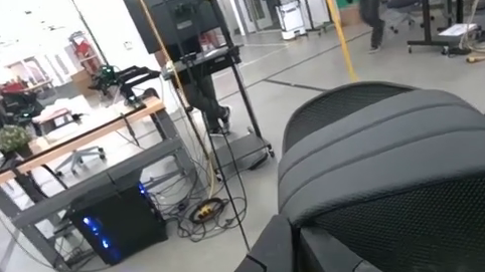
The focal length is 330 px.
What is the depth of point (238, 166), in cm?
282.8
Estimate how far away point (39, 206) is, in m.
2.108
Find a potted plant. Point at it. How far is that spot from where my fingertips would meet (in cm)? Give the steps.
Where the fingertips would meet: pixel (300, 235), depth ≈ 11.0 cm
Potted plant: pixel (13, 137), depth ≈ 202.1 cm
Ahead = object depth - fingertip depth = 202.1 - 11.0 = 191.1 cm
Right of the fingertips ≈ -162.1 cm
Down from the fingertips ≈ -28.1 cm
Straight-line distance = √(ahead² + right² + down²) = √(191.1² + (-162.1)² + (-28.1)²) = 252.2 cm
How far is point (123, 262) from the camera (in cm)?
224.6
